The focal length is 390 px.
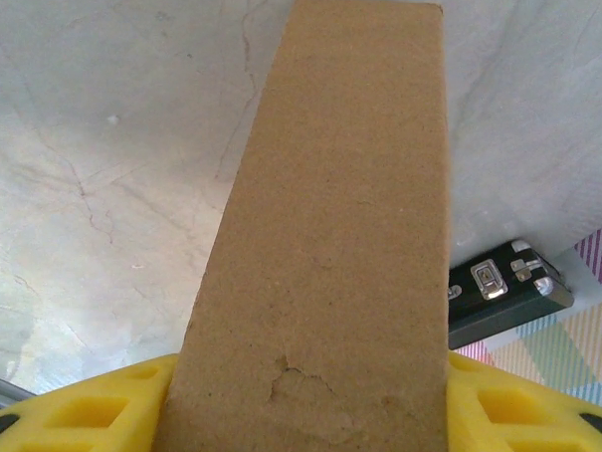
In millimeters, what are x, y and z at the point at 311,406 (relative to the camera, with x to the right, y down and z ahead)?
(2, 31, 67)

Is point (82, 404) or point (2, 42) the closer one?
point (82, 404)

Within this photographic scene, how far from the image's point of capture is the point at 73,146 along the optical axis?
0.167 metres

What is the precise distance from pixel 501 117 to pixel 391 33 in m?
0.158

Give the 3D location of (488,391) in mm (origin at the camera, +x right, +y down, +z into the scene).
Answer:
(32, 29, 68)

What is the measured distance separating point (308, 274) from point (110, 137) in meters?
0.133

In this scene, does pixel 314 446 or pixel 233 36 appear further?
pixel 233 36

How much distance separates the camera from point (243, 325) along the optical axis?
74mm

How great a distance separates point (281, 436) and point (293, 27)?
0.352 feet

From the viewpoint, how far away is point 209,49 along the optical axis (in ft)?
0.479

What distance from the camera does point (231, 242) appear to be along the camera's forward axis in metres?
0.082

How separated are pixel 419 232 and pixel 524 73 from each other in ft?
0.578

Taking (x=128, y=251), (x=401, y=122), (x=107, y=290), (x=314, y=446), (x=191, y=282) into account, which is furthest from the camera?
(x=191, y=282)

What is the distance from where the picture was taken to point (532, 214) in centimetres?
39.2

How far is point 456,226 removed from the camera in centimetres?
36.4

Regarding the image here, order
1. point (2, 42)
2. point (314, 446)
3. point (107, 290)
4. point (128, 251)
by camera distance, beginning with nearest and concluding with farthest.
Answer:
point (314, 446)
point (2, 42)
point (128, 251)
point (107, 290)

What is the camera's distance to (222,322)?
75 millimetres

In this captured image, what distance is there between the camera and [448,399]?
67 mm

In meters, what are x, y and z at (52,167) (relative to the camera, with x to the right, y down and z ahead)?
(-0.114, -0.027, 0.174)

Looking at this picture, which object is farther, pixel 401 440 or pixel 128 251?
pixel 128 251

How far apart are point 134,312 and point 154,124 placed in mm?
221

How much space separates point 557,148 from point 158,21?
28.5cm

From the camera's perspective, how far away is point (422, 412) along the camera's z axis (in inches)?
2.63
